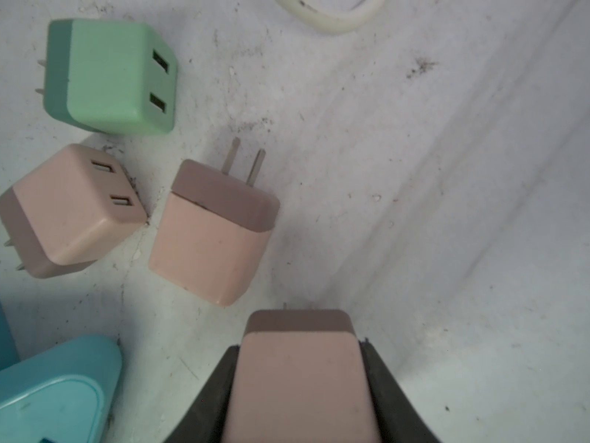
How far is point (412, 382) from me, looking through this camera?
Approx. 11.4cm
green plug visible?
Yep
